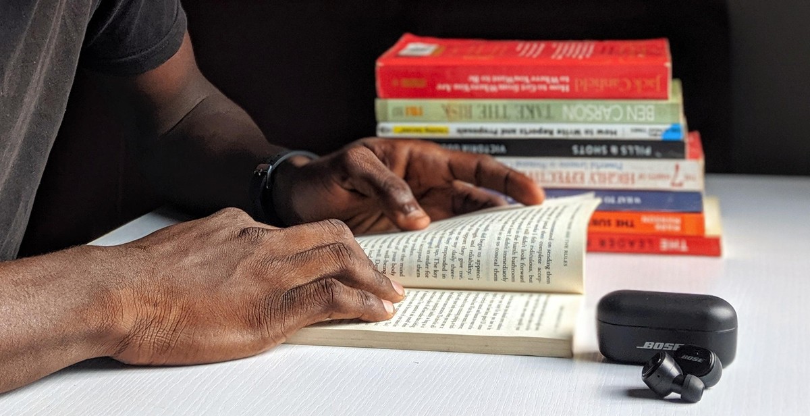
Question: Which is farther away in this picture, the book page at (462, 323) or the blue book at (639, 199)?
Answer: the blue book

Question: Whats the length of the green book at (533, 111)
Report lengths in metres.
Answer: 0.236 m

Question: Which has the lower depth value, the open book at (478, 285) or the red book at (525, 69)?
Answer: the open book

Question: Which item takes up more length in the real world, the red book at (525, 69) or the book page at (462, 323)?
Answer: the red book

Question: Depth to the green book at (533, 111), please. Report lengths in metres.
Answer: 1.082 m

